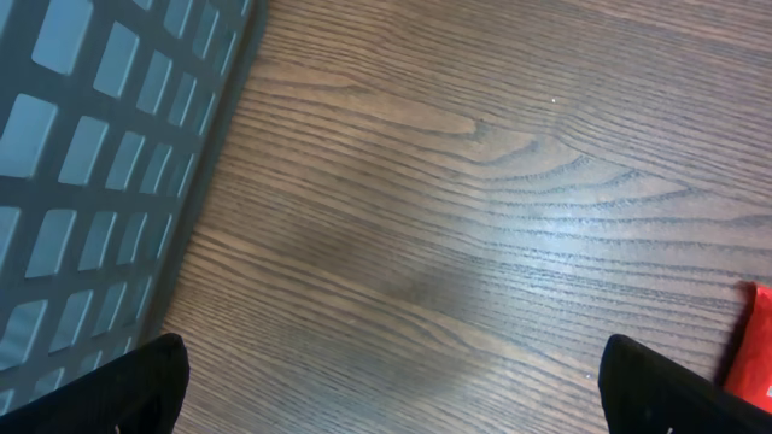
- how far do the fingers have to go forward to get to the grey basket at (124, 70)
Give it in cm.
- To be level with the grey basket at (124, 70), the gripper must still advance 8.5 centimetres.
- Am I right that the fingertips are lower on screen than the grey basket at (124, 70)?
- Yes.
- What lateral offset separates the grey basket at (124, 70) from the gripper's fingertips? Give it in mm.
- To be in line with the grey basket at (124, 70), the fingertips should slide 99 millimetres left.
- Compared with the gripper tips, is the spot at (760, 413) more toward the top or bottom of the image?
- The spot at (760, 413) is nearer the bottom of the image than the gripper tips.
